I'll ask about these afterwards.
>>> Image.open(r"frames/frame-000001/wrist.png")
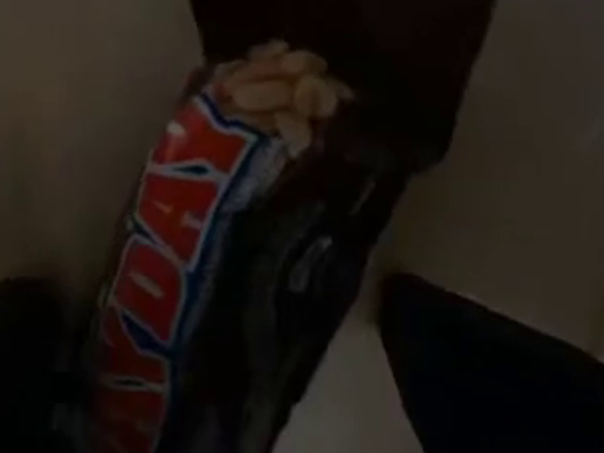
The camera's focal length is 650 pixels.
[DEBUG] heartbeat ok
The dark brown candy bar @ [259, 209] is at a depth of 8.1 cm.
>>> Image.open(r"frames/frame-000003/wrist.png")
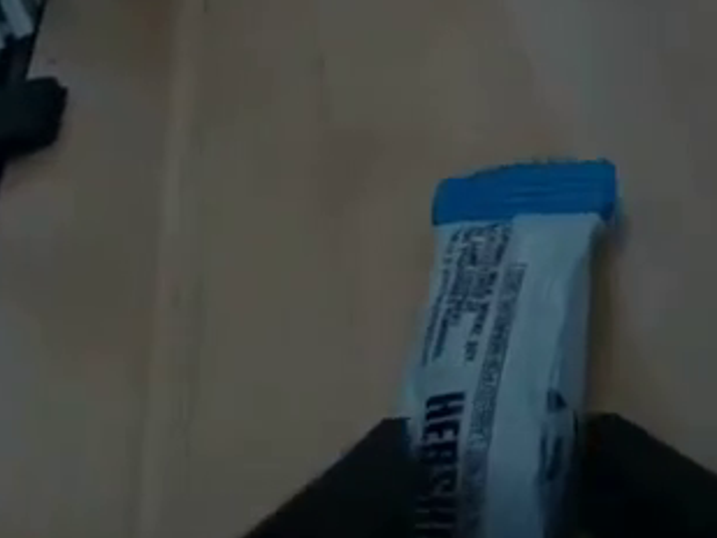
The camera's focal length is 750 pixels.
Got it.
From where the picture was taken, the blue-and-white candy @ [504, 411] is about 10.5 cm away.
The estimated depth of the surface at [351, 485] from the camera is 8.0 cm.
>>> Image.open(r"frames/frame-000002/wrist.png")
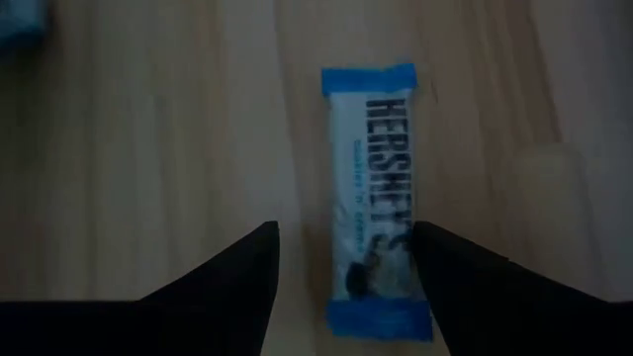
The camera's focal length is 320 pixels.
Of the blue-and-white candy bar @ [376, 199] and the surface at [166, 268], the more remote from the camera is the surface at [166, 268].
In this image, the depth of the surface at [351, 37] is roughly 12.3 cm.
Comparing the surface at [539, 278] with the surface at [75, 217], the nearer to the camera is the surface at [539, 278].
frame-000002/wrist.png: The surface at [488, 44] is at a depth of 11.3 cm.
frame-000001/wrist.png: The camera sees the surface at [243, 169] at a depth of 8.0 cm.
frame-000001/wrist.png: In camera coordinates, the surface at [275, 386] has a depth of 9.2 cm.
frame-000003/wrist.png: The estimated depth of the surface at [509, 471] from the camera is 10.1 cm.
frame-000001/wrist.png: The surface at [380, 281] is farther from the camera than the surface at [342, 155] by 2.8 cm.
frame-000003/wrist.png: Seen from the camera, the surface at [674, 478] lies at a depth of 7.8 cm.
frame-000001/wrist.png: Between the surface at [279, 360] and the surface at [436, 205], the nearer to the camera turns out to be the surface at [279, 360].
